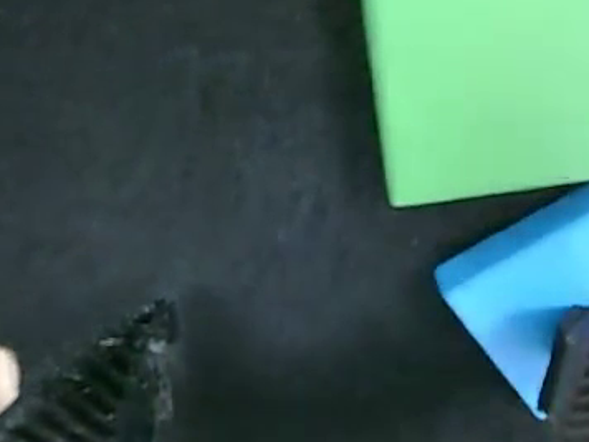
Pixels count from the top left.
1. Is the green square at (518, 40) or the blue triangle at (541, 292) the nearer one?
the green square
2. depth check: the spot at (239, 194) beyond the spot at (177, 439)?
no
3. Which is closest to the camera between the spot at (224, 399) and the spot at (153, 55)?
the spot at (153, 55)
